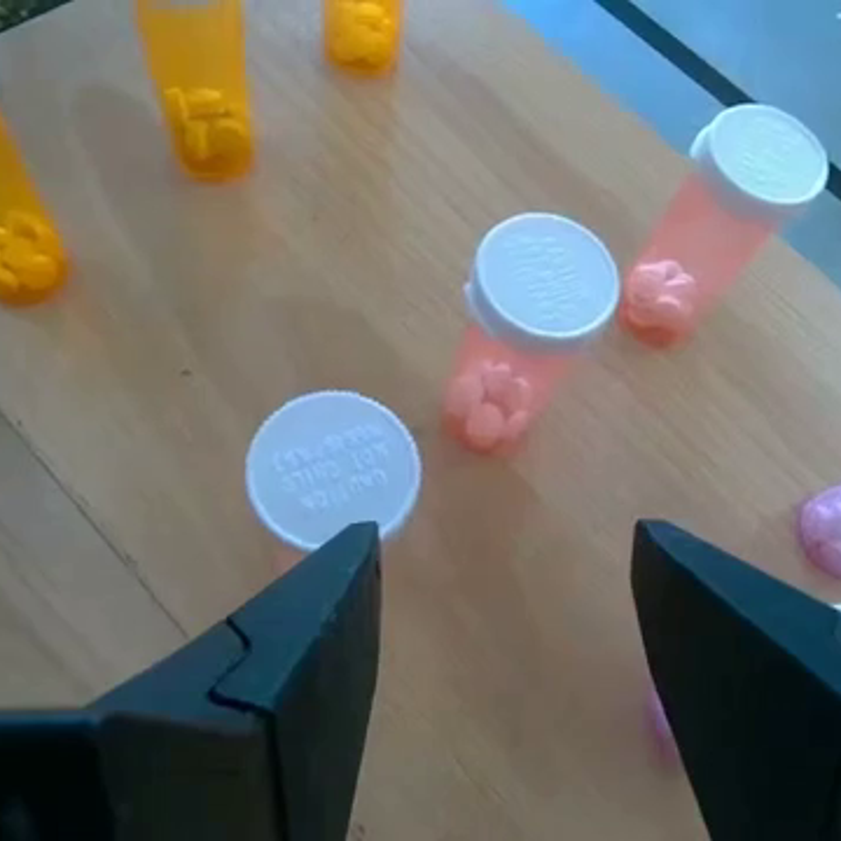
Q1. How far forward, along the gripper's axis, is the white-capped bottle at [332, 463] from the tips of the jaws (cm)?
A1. 0.8 cm.

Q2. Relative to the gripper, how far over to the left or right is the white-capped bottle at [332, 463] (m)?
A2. Left: 0.028 m.

